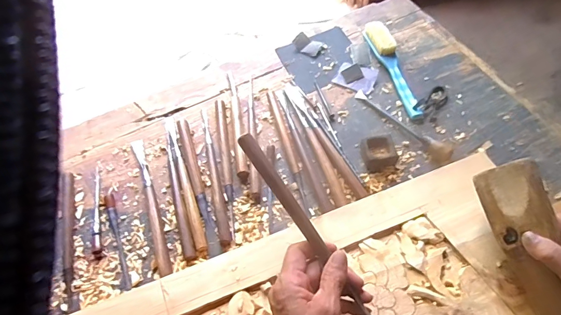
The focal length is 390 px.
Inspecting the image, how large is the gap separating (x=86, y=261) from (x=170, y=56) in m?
1.085

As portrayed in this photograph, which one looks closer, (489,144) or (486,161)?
(486,161)

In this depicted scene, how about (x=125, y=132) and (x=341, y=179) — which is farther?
(x=125, y=132)

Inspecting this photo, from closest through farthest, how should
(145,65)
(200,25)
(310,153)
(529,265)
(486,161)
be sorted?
(529,265) → (486,161) → (310,153) → (145,65) → (200,25)

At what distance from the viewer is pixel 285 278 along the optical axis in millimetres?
392

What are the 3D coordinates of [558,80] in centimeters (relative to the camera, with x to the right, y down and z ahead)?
(93.8, -26.2, 130.4)

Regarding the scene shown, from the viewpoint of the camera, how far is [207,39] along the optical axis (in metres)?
1.544

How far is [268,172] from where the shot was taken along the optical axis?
425 mm

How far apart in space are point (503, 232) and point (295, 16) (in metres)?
1.334

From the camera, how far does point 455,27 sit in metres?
1.467

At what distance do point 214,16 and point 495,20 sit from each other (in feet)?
3.664

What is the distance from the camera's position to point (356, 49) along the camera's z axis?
74.3cm

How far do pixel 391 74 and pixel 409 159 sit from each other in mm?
174

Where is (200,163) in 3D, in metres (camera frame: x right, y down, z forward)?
(-0.128, 0.010, 0.622)

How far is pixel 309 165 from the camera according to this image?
60.8cm

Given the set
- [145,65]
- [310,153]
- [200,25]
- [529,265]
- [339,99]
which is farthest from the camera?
[200,25]

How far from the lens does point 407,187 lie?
53.3cm

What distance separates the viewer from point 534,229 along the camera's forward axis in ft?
1.362

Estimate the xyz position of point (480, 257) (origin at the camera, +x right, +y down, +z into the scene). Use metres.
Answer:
(0.246, 0.122, 0.474)

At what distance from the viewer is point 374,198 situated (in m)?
0.530

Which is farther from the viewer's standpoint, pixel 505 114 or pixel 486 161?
pixel 505 114

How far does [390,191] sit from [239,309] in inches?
9.94

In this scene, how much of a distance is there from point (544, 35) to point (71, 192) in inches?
65.63
